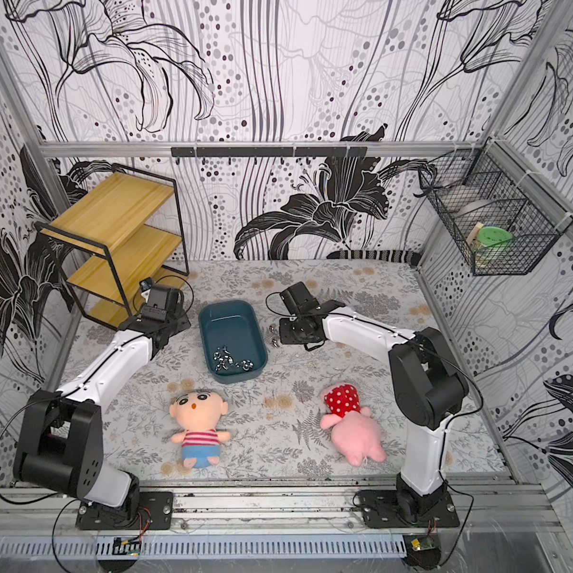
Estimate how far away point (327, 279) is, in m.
1.19
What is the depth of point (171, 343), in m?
1.03
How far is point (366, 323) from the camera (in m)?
0.62
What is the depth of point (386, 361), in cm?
56.7
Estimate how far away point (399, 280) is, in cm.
118.4
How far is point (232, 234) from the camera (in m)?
1.20
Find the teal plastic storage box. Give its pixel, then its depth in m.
(234, 328), 1.047 m
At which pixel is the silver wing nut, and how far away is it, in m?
(271, 327), 1.045 m
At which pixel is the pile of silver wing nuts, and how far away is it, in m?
(223, 360), 0.979 m
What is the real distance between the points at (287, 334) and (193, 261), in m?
0.53
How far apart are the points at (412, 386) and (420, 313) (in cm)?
66.3
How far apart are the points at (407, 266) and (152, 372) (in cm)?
92.5
